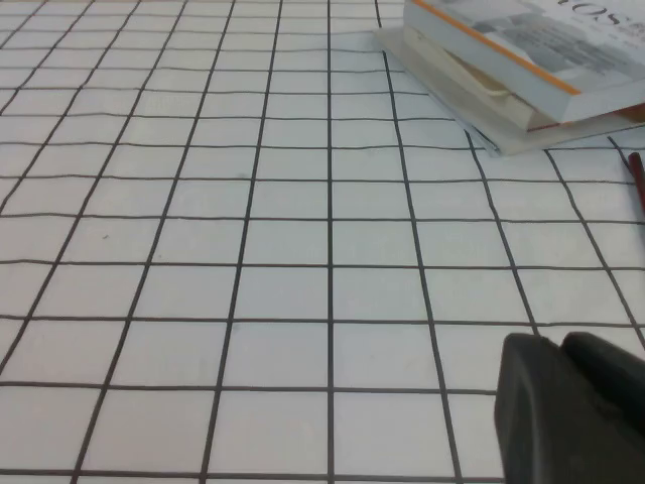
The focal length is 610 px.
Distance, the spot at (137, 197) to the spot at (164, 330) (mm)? 113
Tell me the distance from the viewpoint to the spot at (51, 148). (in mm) 415
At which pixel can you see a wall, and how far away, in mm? not in the image
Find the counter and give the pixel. (253, 253)
